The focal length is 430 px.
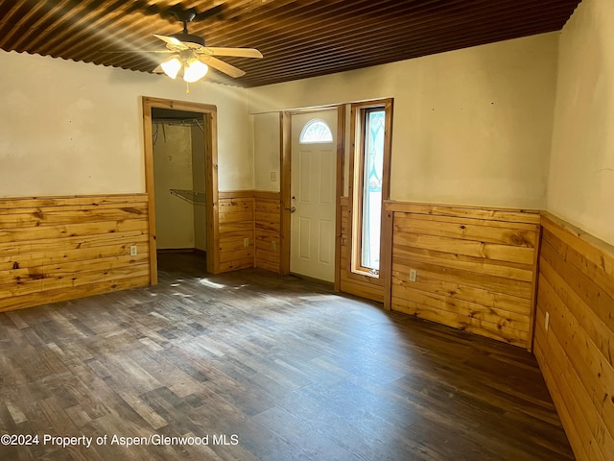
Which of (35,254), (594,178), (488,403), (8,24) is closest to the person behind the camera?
(594,178)

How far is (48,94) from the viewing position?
4250mm

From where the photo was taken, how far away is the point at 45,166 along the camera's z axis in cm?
430

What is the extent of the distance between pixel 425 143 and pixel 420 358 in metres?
1.92

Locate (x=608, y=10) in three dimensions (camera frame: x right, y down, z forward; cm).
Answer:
(141, -103, 203)

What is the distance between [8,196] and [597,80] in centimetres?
473

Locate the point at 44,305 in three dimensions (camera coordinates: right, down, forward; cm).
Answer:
(-261, 75, 432)

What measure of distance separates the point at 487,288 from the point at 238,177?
11.7 ft

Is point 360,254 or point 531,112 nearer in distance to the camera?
point 531,112

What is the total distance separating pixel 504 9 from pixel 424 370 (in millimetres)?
2433

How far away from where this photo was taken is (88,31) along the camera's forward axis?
3.40 metres

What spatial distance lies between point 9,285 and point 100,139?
5.55 ft

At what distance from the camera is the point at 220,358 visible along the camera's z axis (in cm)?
315

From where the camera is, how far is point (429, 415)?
8.04 feet

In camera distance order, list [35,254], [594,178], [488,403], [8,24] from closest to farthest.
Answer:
[594,178]
[488,403]
[8,24]
[35,254]

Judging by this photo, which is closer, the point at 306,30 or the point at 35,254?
the point at 306,30

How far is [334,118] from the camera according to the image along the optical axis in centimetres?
495

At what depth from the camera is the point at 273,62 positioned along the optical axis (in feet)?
14.2

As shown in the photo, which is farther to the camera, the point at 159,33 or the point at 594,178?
the point at 159,33

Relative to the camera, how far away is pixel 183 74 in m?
3.28

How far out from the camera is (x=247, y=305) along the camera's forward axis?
4.39 meters

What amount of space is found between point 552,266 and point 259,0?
99.6 inches

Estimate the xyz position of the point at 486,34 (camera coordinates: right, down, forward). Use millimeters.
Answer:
(1357, -1480, 3275)
